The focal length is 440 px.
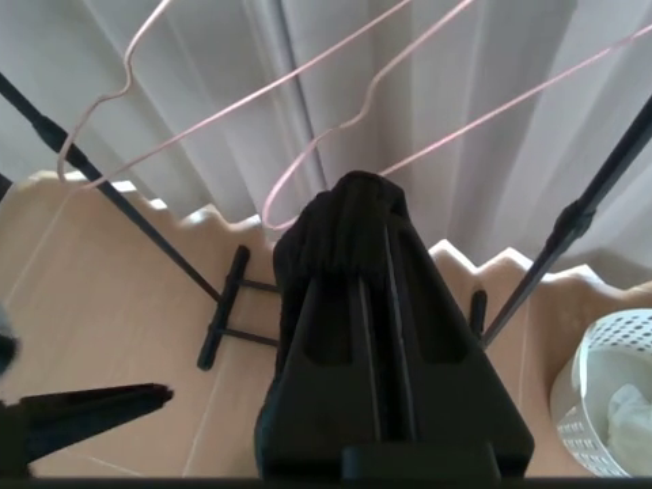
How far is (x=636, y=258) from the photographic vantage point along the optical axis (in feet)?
3.58

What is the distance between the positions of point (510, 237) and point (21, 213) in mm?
1746

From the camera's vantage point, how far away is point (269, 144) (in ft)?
3.36

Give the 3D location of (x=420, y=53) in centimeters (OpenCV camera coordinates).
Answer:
(14.8, -29.9, 68.6)

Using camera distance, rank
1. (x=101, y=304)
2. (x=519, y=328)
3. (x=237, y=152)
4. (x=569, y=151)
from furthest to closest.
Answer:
(x=101, y=304) > (x=519, y=328) > (x=237, y=152) > (x=569, y=151)

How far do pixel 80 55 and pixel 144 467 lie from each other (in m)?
1.06

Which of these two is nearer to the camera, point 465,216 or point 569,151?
point 569,151

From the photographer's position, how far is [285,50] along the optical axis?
2.351 feet

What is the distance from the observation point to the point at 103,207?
5.466ft

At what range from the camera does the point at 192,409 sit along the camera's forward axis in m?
1.28

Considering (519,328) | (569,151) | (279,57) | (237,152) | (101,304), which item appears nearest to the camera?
(279,57)

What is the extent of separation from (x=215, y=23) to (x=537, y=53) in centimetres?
51.0

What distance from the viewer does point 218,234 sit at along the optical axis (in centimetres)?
153.4

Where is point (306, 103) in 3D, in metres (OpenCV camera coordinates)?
(-0.035, -0.257, 0.808)

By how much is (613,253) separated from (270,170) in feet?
2.96

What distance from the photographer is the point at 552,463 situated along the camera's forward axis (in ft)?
3.60

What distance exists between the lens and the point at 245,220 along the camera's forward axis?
153.2cm

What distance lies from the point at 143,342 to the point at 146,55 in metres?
0.89

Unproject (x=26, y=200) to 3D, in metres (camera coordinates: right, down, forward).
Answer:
(-1.164, -0.172, 1.730)

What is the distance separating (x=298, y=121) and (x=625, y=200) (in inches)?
26.95

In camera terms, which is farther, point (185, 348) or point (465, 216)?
point (185, 348)

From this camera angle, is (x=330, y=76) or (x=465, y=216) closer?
(x=330, y=76)

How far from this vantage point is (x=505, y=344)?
1245 millimetres
